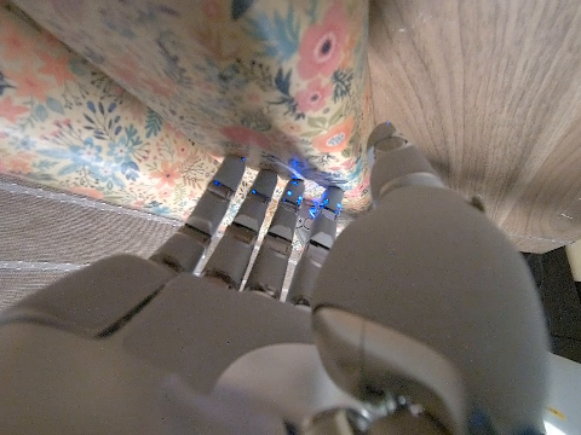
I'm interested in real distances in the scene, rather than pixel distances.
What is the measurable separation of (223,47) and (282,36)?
0.015m

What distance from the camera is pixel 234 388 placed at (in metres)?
0.053

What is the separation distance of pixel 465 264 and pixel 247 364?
0.046 metres

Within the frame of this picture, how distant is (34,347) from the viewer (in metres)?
0.049

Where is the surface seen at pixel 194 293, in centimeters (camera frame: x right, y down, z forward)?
(-2.4, 1.8, 6.7)

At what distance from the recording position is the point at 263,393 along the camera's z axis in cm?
5.3

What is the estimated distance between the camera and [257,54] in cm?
6.6

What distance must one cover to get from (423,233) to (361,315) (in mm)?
19

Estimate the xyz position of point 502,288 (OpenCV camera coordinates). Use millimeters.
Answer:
(38, 12, 47)

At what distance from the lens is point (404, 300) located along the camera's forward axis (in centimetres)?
4.8

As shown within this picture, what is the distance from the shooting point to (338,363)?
2.04 inches

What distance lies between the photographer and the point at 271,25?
0.197 ft

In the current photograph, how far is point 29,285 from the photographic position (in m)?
0.416

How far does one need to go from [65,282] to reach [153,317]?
2.1cm

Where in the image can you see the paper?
(143, 109)
